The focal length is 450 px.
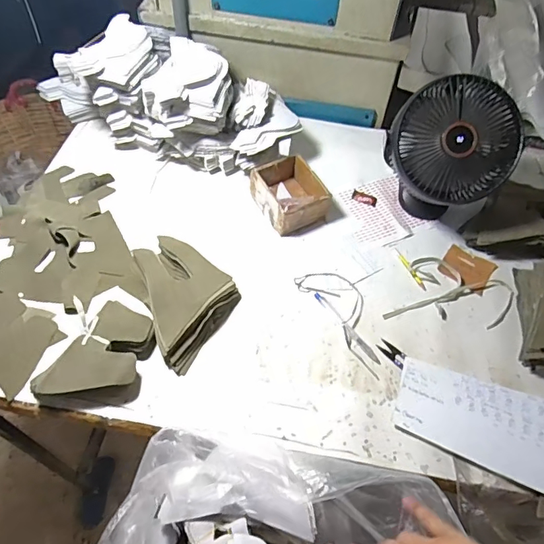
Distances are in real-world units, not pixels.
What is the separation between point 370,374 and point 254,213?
0.370 metres

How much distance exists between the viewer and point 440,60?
1541 millimetres

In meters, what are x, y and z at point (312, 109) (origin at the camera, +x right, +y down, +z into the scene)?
(0.092, -0.367, 1.024)

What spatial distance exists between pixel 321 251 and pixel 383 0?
481 mm

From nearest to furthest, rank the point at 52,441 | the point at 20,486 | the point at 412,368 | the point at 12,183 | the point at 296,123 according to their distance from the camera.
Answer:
the point at 412,368 → the point at 296,123 → the point at 52,441 → the point at 20,486 → the point at 12,183

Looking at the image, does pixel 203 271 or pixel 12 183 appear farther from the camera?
pixel 12 183

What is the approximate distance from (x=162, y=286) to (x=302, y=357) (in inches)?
9.38

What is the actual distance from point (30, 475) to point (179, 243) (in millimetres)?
1043

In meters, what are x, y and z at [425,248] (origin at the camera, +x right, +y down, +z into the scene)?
(0.279, -0.043, 0.824)

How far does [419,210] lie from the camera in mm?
872

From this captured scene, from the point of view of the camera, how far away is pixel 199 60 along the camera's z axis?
0.794 m

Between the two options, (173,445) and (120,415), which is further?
(120,415)

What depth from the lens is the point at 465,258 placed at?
811mm

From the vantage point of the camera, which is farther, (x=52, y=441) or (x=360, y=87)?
(x=52, y=441)

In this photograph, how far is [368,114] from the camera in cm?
102.3

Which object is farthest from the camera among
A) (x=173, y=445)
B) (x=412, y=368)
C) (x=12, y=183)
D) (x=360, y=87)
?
(x=12, y=183)

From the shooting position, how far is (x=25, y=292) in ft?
2.331

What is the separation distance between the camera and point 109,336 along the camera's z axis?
647 millimetres

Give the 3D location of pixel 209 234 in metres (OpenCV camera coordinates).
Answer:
(-0.114, -0.070, 0.831)

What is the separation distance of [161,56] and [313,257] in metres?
0.502

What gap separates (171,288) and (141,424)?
0.199 m

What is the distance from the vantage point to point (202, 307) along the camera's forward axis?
0.672 m

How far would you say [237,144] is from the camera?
0.851 meters
